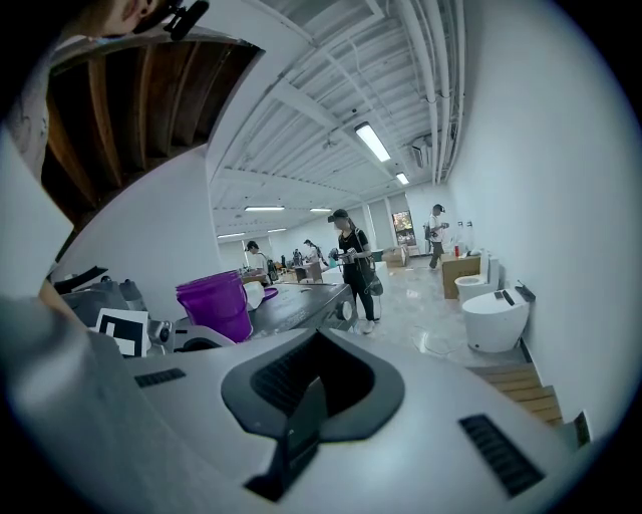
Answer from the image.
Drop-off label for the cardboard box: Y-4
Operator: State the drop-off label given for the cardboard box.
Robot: Y-4
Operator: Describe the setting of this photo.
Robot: It is a large indoor room with white walls, a shiny floor and several people standing around.
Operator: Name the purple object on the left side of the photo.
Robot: It is a purple bucket.
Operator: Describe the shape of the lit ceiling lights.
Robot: The lights are long, narrow rectangles.
Operator: So how far away from us is point (289, 181) in this picture? (in metres)
Robot: about 3.17 metres
Operator: Which is at less depth: point (383, 258) or the unfinished ceiling near (301, 130)?
Robot: the unfinished ceiling near (301, 130)
